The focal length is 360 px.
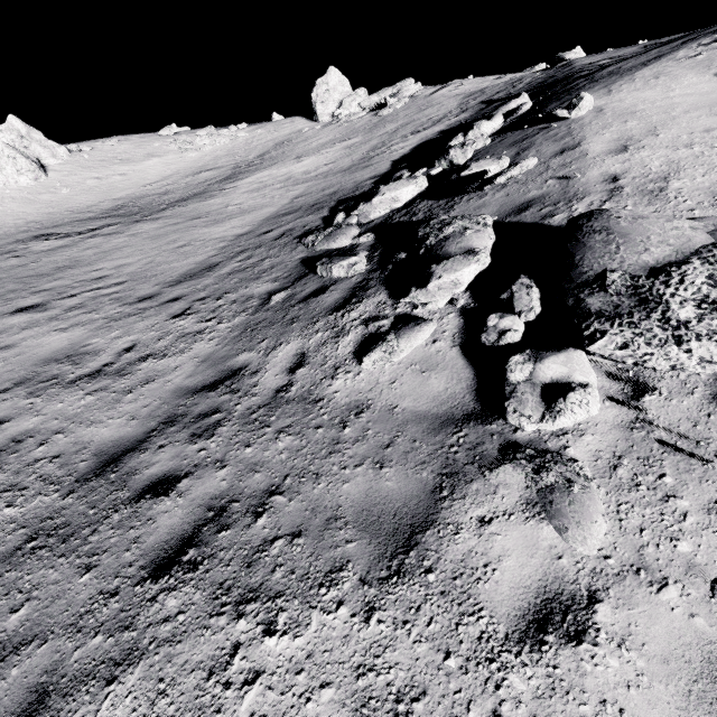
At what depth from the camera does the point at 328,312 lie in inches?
240

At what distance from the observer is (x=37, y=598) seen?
3418mm

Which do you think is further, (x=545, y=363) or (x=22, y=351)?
(x=22, y=351)

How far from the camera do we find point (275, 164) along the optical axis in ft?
68.9

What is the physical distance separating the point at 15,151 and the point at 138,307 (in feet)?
85.8

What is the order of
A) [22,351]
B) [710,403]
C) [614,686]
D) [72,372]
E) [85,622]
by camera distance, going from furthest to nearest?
[22,351] > [72,372] > [710,403] > [85,622] > [614,686]

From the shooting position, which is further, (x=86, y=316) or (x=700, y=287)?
(x=86, y=316)

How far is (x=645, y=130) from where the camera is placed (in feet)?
23.5

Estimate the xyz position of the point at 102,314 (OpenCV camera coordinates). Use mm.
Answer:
(-6421, -1110, 8992)

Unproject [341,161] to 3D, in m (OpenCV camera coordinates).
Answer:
(-0.84, -9.55, 17.42)

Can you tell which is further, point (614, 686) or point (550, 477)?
point (550, 477)

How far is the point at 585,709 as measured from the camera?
7.06 ft

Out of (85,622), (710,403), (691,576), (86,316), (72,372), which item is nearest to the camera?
(691,576)

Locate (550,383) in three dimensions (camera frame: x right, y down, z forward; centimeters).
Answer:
(196, 26, 365)

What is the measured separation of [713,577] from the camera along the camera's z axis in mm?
2469

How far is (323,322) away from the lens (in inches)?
232

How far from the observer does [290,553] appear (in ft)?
10.5

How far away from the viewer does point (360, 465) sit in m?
3.80

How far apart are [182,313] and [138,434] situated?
3566 mm

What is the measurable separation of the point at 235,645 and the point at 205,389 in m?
3.81

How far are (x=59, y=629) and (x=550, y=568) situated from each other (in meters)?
4.15

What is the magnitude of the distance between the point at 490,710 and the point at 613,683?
0.77m

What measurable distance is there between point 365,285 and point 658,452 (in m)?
4.60
